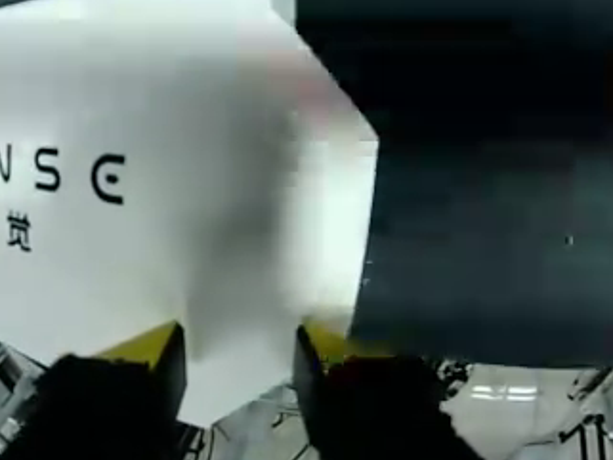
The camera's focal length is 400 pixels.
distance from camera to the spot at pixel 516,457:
182.7 cm.
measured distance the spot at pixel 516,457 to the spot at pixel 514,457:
2.5 cm.
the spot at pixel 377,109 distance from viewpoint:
14.4 cm.
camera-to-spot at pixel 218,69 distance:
10.5 cm.
